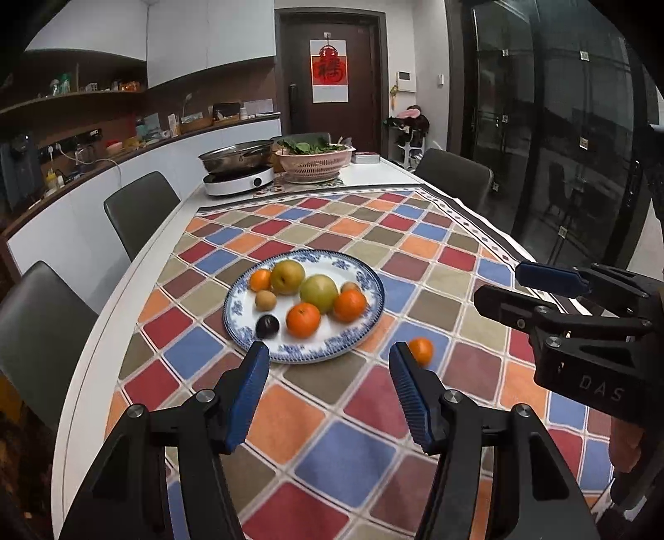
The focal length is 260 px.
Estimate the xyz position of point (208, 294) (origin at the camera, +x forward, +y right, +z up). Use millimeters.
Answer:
(370, -191, -19)

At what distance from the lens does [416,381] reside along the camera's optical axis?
0.281ft

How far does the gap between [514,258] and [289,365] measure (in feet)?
1.539

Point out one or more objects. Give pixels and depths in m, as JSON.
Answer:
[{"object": "dark glossy plum", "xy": [267, 326], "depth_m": 0.284}]

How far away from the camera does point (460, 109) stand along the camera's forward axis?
1.389 metres

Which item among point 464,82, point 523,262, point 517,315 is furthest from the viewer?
point 464,82

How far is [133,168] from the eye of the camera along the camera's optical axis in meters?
1.018

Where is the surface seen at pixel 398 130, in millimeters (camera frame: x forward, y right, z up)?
(1904, 611, 1341)

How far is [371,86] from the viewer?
1.877 m

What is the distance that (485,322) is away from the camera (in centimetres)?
30.0

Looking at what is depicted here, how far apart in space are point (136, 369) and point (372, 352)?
30.8cm

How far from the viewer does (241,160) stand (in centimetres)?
68.0

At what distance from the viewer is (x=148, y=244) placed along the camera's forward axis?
54.0cm

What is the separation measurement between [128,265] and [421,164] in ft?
4.660

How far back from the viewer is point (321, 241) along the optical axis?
47.8 centimetres

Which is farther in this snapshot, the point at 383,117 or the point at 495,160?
the point at 383,117

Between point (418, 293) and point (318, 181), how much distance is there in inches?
22.59

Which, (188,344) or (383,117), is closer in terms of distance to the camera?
(188,344)
